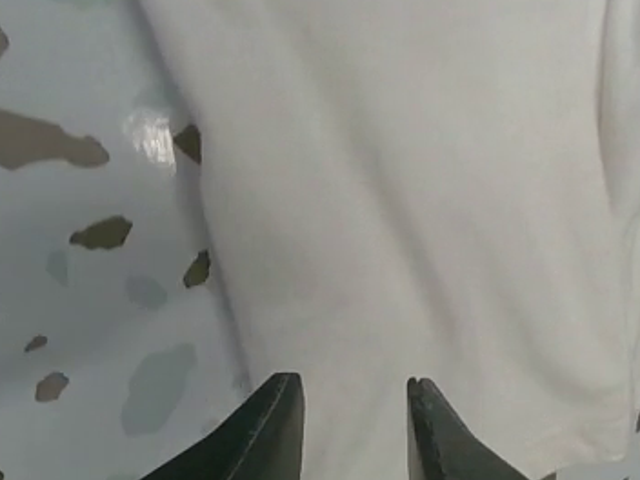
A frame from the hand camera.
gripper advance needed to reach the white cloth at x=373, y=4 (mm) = 87
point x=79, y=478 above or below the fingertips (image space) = below
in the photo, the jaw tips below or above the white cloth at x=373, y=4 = below
